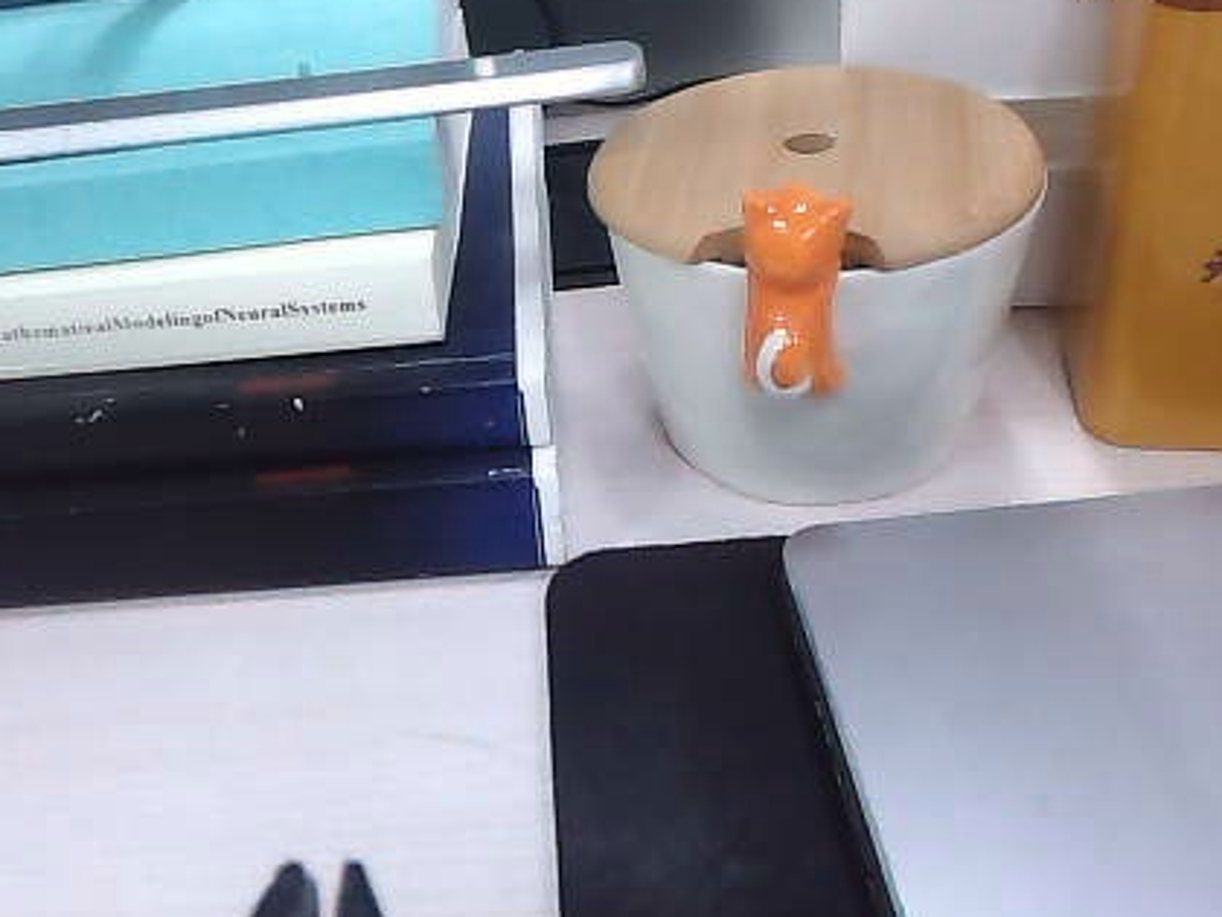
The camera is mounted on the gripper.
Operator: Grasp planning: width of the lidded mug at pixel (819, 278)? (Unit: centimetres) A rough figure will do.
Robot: My estimate is 9 cm.
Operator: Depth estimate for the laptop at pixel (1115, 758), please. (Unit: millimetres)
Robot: It's roughly 237 mm from the lens.
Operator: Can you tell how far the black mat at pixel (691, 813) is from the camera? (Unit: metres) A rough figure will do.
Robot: Looks like 0.26 m.
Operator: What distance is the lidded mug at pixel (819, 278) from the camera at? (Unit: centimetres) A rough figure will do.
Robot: 27 cm, roughly.
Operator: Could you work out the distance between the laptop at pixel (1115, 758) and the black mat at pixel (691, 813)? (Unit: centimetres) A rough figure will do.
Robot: That's roughly 8 cm.
